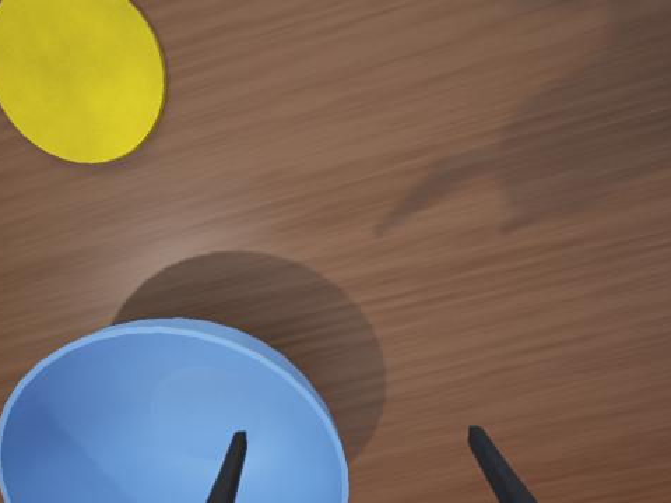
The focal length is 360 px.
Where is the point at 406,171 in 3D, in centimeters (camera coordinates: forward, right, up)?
(19.4, 3.7, 4.3)

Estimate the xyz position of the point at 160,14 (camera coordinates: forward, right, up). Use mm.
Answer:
(170, -87, 116)

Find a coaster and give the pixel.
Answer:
(77, 76)

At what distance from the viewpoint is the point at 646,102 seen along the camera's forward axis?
19.1 centimetres

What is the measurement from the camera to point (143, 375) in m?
0.212

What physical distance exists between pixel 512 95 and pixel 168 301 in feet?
0.721

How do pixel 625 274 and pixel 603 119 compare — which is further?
pixel 625 274

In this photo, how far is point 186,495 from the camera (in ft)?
0.747

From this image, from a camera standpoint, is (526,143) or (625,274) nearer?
(526,143)

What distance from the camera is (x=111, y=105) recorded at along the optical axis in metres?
0.175

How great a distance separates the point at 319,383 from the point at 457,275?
4.23 inches

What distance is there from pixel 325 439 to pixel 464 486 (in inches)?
4.77

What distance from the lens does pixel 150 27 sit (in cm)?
17.1

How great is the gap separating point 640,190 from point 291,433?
0.795 feet

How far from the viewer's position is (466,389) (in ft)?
0.752

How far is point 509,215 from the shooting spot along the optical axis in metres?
0.202

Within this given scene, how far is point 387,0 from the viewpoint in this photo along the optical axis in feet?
0.568

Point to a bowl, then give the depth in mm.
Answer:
(167, 421), 222 mm
